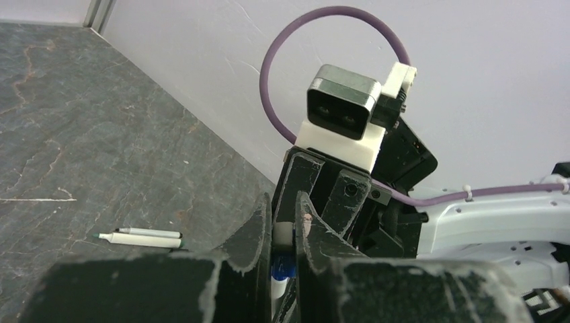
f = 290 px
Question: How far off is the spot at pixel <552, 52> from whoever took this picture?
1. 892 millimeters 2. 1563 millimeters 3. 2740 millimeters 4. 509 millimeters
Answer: 4

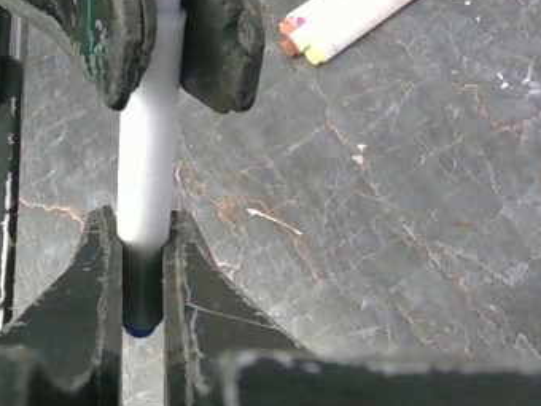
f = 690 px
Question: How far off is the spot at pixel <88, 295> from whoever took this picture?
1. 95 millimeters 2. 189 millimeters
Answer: 1

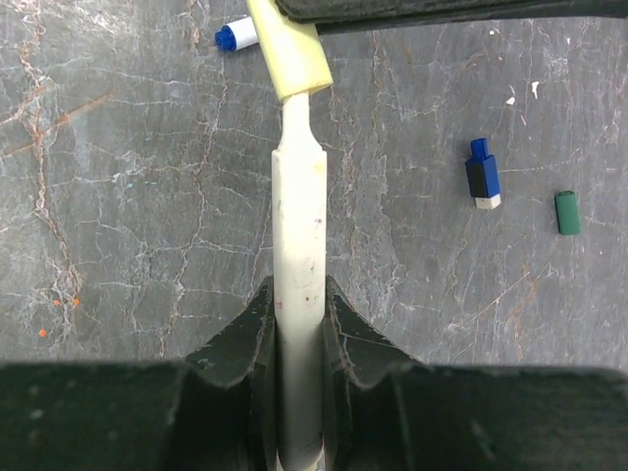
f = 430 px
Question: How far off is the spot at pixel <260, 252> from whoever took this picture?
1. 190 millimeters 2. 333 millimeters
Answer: 1

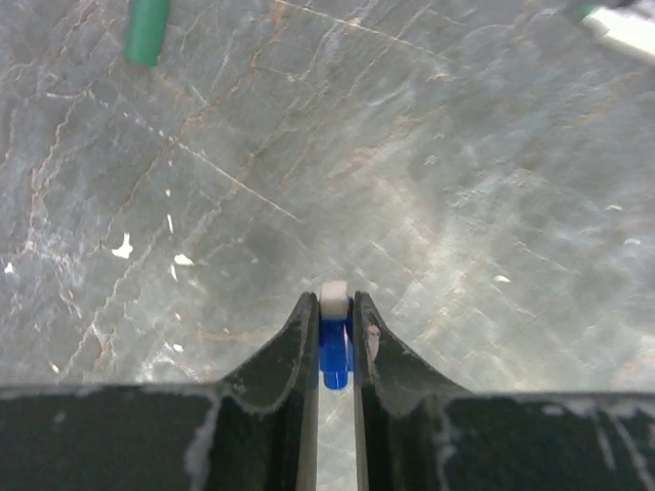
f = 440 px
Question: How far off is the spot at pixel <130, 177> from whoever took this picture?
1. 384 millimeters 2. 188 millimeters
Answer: 2

